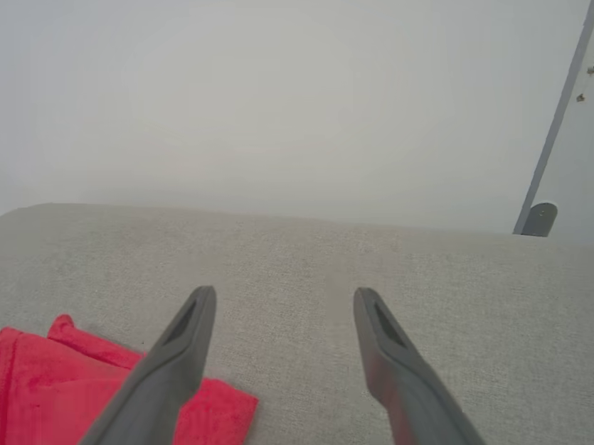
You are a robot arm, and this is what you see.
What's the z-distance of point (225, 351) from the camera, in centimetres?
32.0 cm
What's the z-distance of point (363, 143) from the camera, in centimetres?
59.1 cm
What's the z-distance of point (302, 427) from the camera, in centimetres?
26.4 cm
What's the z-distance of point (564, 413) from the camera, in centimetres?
25.7 cm
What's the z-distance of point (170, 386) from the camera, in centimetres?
7.2 cm
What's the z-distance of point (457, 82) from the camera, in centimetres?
50.6 cm
